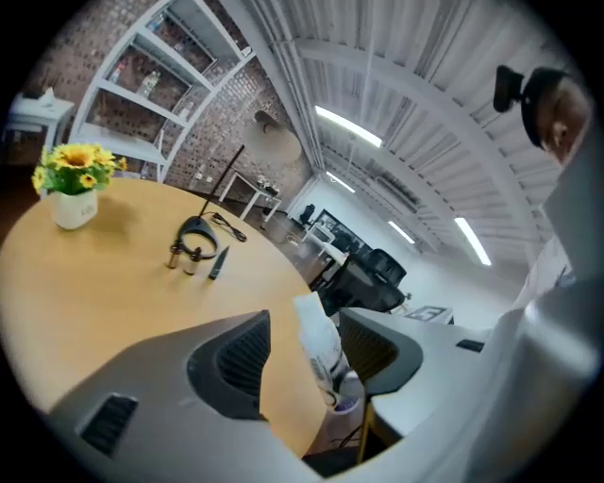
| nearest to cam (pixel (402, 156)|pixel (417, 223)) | pixel (402, 156) |
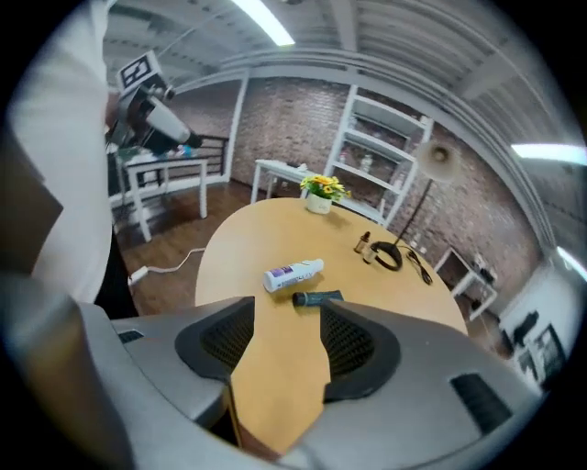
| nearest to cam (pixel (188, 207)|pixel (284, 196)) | pixel (188, 207) |
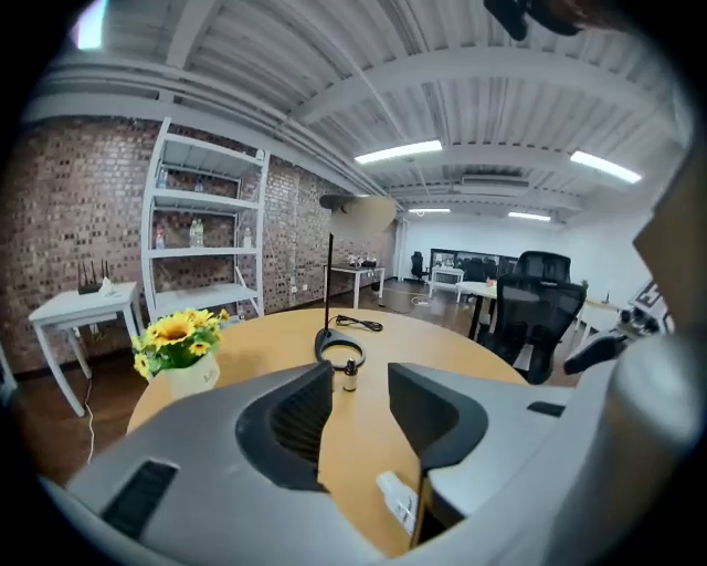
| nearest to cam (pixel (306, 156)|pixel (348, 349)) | pixel (348, 349) |
